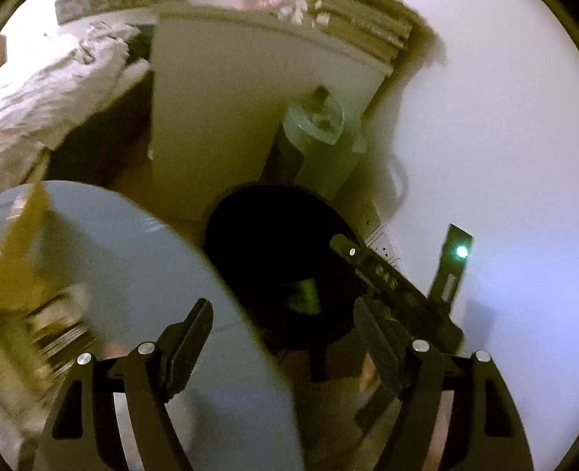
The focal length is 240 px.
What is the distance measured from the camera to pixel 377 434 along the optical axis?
0.153 meters

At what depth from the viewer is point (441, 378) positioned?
5.2 cm

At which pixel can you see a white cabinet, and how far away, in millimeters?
(227, 119), 549 millimeters

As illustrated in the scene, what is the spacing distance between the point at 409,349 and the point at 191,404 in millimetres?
167

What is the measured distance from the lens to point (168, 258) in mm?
203

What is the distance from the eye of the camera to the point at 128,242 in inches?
7.66

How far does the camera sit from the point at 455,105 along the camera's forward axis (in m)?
0.334

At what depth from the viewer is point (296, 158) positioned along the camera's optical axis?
18.30 inches

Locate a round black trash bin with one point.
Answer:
(277, 260)

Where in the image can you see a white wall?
(498,137)

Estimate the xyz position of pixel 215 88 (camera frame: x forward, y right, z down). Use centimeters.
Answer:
(47.1, -17.7, -35.8)

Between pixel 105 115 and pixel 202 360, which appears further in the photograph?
pixel 105 115

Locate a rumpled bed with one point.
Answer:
(41, 96)

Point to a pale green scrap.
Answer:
(306,295)

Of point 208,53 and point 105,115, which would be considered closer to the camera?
point 208,53

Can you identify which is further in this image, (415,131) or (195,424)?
(415,131)

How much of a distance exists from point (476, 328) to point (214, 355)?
1.303 ft

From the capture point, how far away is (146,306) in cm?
17.1

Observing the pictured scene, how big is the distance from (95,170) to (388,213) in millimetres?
931

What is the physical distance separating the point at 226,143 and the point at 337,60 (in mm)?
375

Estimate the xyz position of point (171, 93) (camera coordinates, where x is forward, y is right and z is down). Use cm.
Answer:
(45.6, -29.0, -35.7)

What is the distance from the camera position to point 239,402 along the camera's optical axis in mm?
154

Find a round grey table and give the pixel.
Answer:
(110,252)
